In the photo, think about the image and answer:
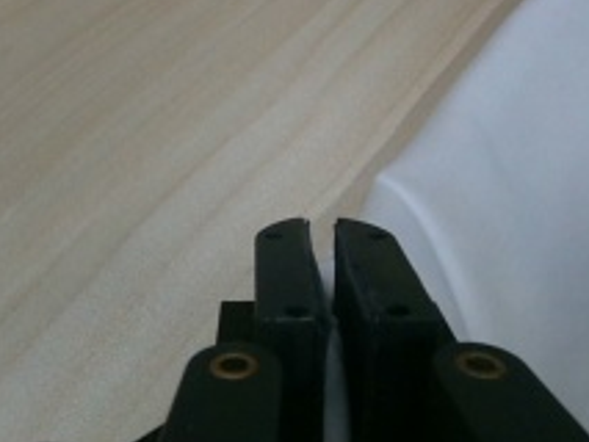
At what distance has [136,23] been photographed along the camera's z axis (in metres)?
0.176

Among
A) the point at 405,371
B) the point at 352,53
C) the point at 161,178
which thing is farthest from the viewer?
the point at 352,53

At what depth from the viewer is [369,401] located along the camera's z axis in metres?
0.079

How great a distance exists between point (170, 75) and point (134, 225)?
4.6cm

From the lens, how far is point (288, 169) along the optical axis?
0.165 meters

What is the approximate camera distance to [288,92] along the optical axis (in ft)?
0.571

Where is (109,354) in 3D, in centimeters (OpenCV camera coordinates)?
(-4.5, 3.2, 14.2)

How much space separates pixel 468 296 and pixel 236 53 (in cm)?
9.5

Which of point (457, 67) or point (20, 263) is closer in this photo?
point (20, 263)

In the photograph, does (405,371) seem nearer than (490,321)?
Yes

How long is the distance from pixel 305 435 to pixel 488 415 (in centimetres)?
2.7

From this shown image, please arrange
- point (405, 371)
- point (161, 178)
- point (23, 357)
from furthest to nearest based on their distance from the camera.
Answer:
point (161, 178), point (23, 357), point (405, 371)

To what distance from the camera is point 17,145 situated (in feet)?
0.518

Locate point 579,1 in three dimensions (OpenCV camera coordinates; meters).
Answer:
(0.092, -0.071, 0.198)

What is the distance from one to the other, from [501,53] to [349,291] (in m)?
0.128

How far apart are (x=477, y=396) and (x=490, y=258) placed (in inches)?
3.92

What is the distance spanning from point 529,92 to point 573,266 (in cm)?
5.4

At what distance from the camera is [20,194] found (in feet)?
0.502

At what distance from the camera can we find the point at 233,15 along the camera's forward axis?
18.2 centimetres

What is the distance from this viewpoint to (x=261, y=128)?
16.9 centimetres

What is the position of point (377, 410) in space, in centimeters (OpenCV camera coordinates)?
(1.1, 2.5, 7.9)

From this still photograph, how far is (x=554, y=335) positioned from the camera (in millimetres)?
152

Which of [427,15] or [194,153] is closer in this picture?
[194,153]
